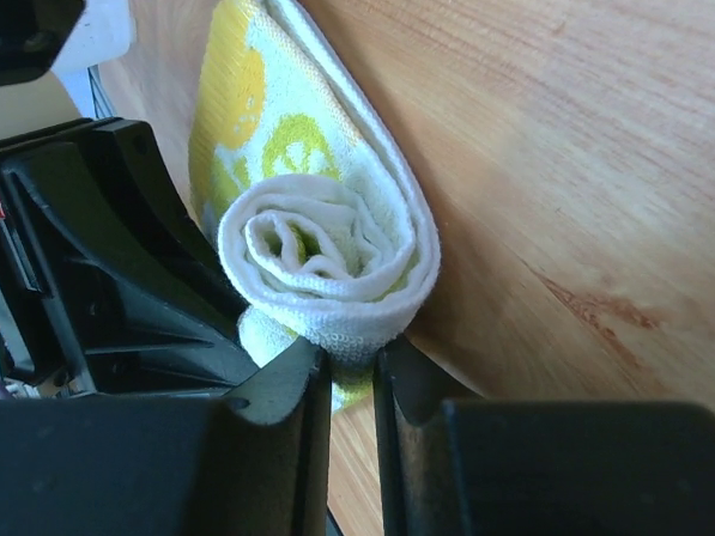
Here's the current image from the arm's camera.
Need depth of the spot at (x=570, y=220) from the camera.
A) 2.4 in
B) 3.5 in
B
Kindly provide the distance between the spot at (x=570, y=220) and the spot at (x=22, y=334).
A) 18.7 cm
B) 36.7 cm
A
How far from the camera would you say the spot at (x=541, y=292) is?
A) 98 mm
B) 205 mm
A
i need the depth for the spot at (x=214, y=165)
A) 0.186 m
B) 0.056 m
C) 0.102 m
A
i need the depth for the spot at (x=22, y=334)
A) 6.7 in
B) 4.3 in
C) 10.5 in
A
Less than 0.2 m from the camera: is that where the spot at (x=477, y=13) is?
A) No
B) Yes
B
